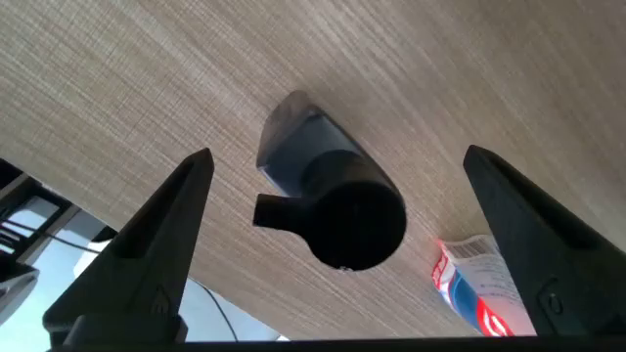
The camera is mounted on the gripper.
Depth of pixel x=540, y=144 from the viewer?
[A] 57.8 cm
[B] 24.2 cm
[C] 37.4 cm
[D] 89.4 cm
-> [B]
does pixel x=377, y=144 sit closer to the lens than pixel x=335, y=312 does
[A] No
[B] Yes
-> [B]
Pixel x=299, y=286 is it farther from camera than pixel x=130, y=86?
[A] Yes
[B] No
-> [A]
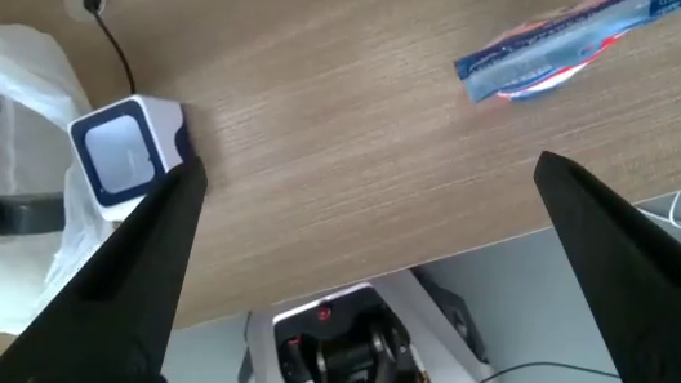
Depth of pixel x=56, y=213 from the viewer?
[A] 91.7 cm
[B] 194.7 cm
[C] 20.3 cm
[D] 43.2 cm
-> [D]
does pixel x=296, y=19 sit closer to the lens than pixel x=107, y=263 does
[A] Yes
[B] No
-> [B]
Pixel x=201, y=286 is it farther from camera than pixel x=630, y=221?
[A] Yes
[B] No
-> [A]
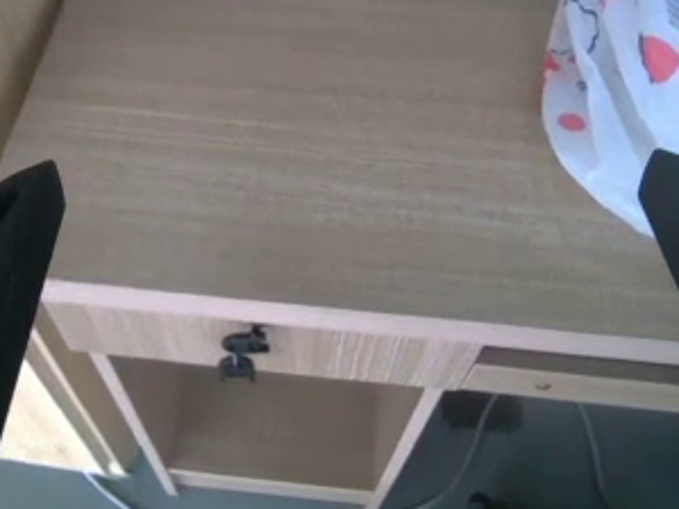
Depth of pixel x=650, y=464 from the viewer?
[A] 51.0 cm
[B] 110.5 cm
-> [B]
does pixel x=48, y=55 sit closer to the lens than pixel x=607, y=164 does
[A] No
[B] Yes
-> [A]
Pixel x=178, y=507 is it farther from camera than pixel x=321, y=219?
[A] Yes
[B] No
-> [A]
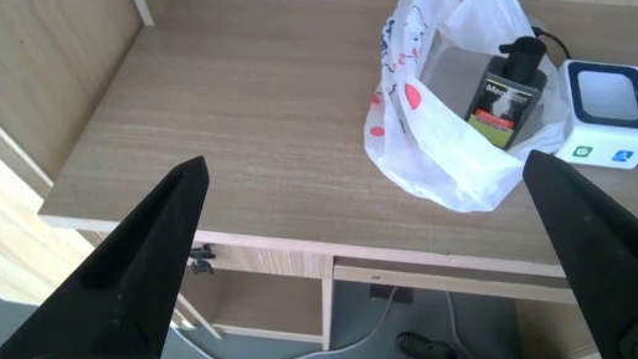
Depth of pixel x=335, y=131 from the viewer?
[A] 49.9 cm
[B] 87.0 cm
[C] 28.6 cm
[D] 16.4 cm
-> [A]
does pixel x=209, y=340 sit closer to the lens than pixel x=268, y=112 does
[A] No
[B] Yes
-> [A]
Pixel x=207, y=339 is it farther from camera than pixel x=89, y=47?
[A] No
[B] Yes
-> [B]
